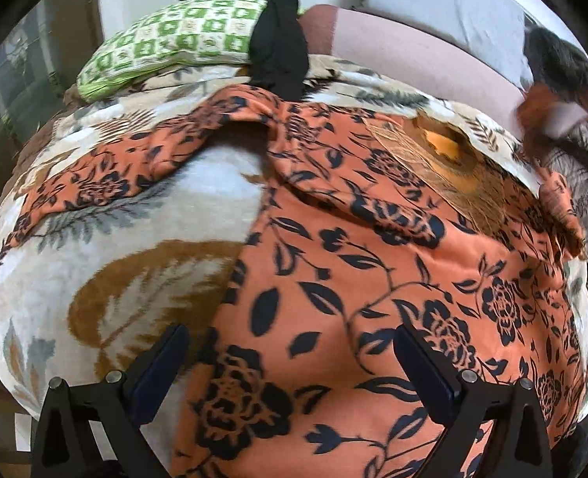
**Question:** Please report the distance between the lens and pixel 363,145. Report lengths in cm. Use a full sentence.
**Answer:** The range from the camera to pixel 363,145 is 27.4 cm.

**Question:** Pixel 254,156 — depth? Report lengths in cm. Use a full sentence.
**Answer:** The depth of pixel 254,156 is 23.1 cm.

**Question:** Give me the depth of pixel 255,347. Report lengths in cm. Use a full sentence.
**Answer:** Seen from the camera, pixel 255,347 lies at a depth of 13.1 cm.

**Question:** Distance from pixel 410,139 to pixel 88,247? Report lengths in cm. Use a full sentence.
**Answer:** A straight line from pixel 88,247 to pixel 410,139 would be 41.7 cm long.

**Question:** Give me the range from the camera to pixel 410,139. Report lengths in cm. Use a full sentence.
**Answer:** The image puts pixel 410,139 at a depth of 30.6 cm.

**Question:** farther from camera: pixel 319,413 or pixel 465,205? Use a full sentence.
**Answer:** In this photo, of pixel 319,413 and pixel 465,205, the more distant one is pixel 465,205.

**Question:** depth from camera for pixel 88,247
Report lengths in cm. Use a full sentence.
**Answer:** Measured from the camera, pixel 88,247 is 15.9 cm away.

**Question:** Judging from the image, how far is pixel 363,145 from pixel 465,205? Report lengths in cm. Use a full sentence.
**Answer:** The actual distance between pixel 363,145 and pixel 465,205 is close to 14.8 cm.

